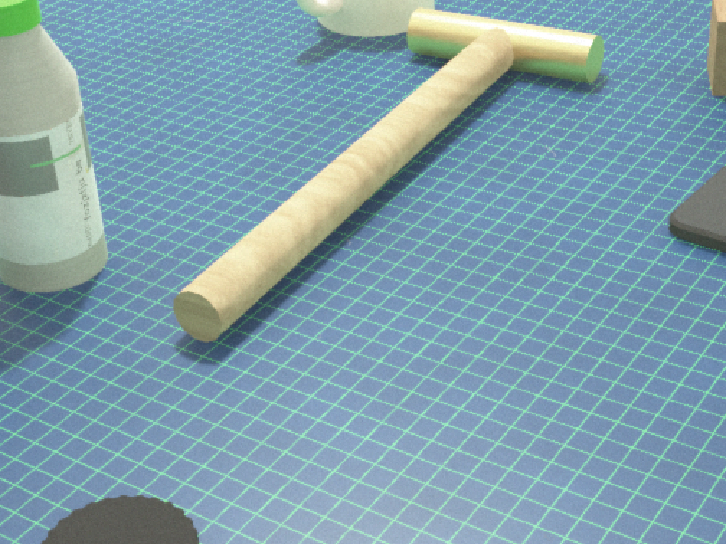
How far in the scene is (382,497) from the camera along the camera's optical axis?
512mm

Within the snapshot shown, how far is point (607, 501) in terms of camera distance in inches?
19.86

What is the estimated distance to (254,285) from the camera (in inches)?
23.80

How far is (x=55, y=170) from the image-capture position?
611 mm

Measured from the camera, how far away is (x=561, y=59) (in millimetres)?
781

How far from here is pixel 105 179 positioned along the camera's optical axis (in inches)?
28.66

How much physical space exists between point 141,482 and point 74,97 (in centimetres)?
18.0

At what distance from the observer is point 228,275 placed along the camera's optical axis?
0.597 meters

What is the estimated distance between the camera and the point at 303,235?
633 millimetres

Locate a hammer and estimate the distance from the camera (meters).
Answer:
(382, 153), 0.688 meters

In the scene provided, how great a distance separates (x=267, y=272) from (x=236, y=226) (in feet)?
0.243

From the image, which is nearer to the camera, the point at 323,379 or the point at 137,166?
the point at 323,379

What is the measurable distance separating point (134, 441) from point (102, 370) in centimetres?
5.1

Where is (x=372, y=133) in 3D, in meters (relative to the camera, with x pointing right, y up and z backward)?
(0.005, 0.068, -0.699)

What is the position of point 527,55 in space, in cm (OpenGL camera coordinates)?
(9.1, 12.0, -79.0)

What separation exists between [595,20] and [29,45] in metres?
0.396
